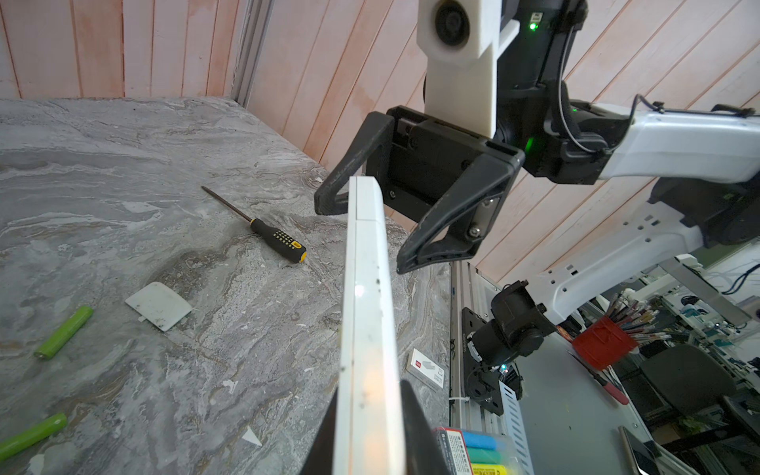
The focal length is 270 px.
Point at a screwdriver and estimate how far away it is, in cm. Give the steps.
Position in the image: (289, 248)
Endpoints: (201, 187), (304, 258)
Size in pixels = √((304 − 201)² + (258 − 187)²) = 125 px
Physical size ≈ 19.5 cm
Depth = focal length × physical size / size in pixels = 270 × 19.5 / 125 = 42.1 cm
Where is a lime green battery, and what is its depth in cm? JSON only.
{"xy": [69, 329], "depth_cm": 21.8}
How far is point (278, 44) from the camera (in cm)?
65.8
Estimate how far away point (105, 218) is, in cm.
30.4
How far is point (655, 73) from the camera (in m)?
0.518
